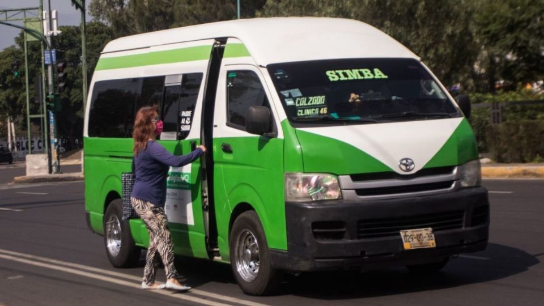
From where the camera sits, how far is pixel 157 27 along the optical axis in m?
57.5

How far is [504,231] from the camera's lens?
11633mm

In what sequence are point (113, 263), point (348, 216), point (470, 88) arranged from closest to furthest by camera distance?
point (348, 216)
point (113, 263)
point (470, 88)

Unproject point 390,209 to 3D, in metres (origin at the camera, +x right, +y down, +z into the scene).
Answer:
(0.99, 0.48, 7.09)

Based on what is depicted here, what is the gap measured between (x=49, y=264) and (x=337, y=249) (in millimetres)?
5058

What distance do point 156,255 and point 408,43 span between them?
2788 centimetres

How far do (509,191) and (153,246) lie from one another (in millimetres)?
10281

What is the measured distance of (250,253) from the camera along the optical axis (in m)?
7.88

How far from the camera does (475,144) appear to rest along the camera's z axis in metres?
7.77

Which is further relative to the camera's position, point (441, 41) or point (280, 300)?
point (441, 41)

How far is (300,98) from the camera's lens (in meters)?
7.70

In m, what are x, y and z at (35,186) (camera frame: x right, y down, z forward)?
(-8.68, 1.22, 31.08)

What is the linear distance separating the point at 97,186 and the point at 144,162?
8.14 feet

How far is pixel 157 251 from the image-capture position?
28.2 feet

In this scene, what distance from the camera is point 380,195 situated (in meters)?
7.20

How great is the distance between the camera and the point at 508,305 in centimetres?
707

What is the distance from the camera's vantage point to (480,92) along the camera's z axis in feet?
126

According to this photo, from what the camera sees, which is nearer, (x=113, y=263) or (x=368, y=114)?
(x=368, y=114)

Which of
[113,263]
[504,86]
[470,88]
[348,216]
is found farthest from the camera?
[470,88]

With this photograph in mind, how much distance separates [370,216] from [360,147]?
599mm

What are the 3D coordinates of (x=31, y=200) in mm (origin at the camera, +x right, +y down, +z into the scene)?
(-6402, 1274, 22484)

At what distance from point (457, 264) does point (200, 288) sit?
283 cm

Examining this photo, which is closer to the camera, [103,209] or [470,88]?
[103,209]
